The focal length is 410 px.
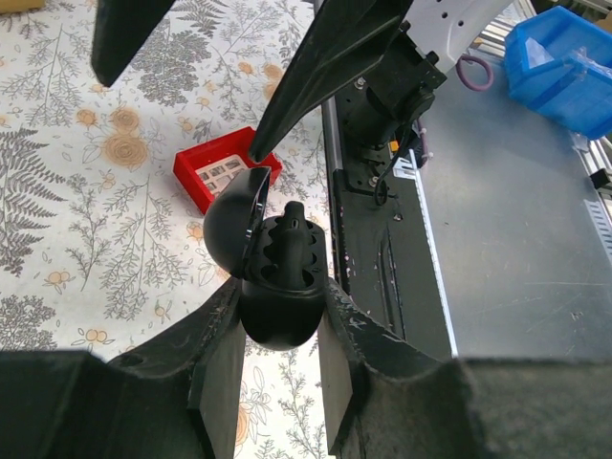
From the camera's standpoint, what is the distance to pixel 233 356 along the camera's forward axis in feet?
0.315

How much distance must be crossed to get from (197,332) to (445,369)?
0.213 feet

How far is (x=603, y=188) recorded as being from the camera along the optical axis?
0.738m

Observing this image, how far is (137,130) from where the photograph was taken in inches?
17.48

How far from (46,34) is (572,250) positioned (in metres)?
0.763

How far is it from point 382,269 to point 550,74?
500 mm

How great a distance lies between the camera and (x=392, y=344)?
85mm

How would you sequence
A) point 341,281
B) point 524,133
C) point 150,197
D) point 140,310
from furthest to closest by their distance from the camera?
point 524,133 > point 341,281 > point 150,197 > point 140,310

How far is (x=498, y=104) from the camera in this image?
2.454 feet

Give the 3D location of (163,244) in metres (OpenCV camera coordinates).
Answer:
(-0.140, 0.015, 0.395)

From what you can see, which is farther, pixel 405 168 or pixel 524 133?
pixel 524 133

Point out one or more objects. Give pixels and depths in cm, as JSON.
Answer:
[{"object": "black oval charging case", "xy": [280, 320], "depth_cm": 10.7}, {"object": "black earbud", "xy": [292, 223], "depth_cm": 12.7}]

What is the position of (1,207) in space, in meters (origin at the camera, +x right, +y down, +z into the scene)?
(-0.273, -0.019, 0.353)

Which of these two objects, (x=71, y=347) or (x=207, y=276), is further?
(x=207, y=276)

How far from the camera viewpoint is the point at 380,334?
9.2cm

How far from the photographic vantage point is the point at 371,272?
0.472 meters

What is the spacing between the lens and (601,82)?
0.704 meters

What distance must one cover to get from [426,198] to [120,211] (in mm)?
384
